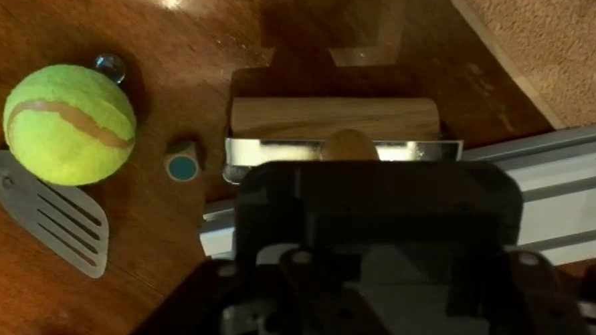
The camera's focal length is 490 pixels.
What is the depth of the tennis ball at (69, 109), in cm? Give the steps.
Actual size ~ 6.1 cm
Endpoints: (69, 65), (69, 186)
Size in pixels = 186 - 65 = 121 px
Distance from the camera = focal length * actual size / size in pixels = 490 * 6.1 / 121 = 24.7 cm
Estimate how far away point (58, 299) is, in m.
0.35
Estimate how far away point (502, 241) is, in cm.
13.7
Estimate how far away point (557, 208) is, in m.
0.30
